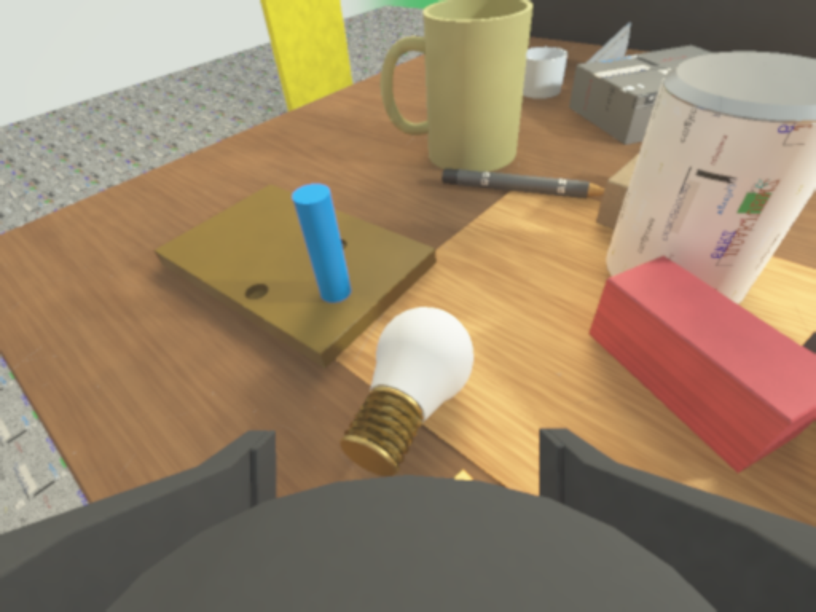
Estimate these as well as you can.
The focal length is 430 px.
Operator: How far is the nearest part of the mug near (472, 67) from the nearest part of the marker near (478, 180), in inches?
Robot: 0.6
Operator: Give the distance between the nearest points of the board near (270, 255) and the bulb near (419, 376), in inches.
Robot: 1.1
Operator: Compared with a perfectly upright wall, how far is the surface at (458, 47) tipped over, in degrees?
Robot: 0
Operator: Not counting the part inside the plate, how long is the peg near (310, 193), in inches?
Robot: 2.5
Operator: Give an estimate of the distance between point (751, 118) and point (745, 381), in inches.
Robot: 3.9
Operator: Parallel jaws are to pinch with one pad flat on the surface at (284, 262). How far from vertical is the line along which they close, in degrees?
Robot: 0
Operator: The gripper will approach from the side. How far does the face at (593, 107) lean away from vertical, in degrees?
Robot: 0
